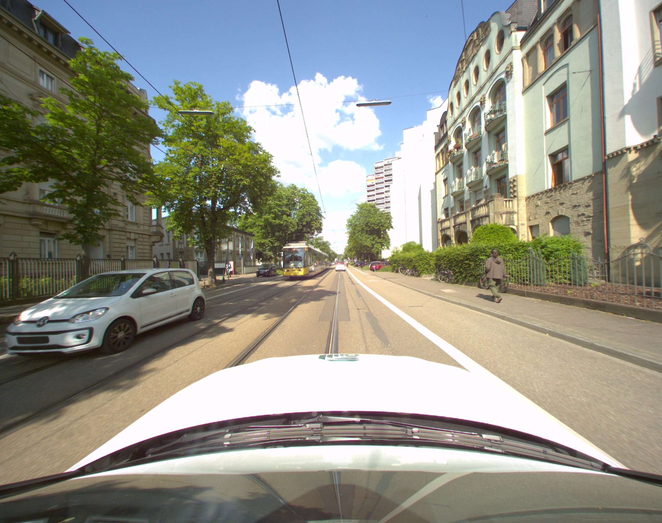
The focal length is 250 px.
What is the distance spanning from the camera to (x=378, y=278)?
22.6 meters

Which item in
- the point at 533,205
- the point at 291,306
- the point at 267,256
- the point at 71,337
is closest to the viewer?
the point at 71,337

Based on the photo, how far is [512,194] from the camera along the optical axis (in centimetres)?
1690

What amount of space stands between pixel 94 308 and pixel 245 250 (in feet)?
161

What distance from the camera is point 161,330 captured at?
601cm

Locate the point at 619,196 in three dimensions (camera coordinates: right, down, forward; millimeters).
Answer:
(12338, -2712, 10745)

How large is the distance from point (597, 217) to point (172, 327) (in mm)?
18025

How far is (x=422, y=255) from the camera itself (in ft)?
64.8

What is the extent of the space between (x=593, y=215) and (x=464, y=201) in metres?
12.3

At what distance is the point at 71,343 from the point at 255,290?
10.7m

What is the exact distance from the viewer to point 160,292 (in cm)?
547

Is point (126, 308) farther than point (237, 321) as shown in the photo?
No

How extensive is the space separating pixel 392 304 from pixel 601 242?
37.2ft

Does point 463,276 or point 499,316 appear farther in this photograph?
point 463,276

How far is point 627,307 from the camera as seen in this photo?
216 inches

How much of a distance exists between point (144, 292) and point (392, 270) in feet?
84.0

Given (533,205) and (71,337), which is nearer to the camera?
(71,337)

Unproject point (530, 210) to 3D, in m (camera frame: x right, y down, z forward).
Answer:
(12.64, -3.15, 16.09)

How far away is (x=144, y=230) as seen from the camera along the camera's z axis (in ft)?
80.6

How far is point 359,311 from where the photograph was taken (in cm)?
762

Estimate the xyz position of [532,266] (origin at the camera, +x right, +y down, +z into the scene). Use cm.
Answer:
(795, 25, 1000)

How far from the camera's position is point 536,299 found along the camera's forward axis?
7.93 meters

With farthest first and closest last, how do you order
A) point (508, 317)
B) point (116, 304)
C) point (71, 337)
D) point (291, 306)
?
point (291, 306) → point (508, 317) → point (116, 304) → point (71, 337)
